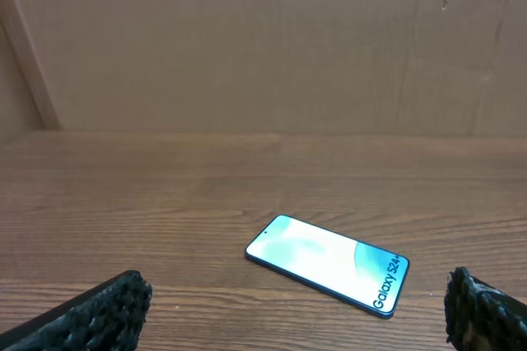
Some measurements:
<question>the phone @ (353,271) less than 50 cm from the end effector fingertips</question>
<answer>Yep</answer>
